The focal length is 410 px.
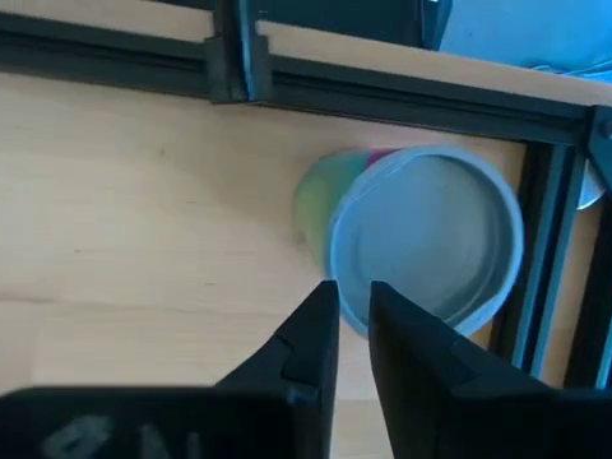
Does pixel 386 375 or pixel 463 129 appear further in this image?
pixel 463 129

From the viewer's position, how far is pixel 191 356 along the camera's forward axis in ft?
0.681

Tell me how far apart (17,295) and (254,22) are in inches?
6.32

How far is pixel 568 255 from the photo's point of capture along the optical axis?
0.699 ft

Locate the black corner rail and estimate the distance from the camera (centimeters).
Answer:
(561, 230), 19.5 centimeters

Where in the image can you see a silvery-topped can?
(422,236)

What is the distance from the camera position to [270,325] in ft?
0.687

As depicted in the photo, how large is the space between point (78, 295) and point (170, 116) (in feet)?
0.307

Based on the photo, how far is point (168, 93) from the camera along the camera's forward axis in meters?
0.173

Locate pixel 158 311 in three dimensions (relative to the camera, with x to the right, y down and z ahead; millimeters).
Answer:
(-71, 40, 201)

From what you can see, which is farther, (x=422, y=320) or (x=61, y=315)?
(x=61, y=315)

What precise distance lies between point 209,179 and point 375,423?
161 millimetres

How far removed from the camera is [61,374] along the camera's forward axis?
20.1 cm

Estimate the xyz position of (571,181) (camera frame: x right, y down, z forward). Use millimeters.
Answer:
(125, -22, 189)

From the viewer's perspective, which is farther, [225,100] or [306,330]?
[225,100]

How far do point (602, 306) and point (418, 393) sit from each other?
0.190 m

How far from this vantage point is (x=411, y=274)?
14.1cm

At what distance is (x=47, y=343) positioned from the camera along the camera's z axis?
197 millimetres

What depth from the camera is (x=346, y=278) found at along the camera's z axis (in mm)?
134
